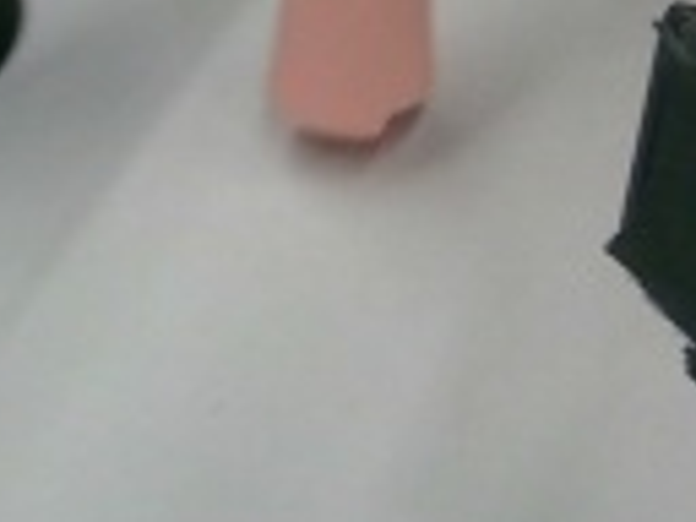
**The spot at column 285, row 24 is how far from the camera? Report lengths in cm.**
22.3 centimetres

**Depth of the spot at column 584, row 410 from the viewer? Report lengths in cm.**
18.8 centimetres

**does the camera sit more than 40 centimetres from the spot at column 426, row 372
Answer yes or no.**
No

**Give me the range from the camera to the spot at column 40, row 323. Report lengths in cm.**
20.9 centimetres

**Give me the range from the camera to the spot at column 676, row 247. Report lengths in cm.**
10.4 centimetres

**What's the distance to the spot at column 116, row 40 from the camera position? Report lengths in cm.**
26.0 centimetres

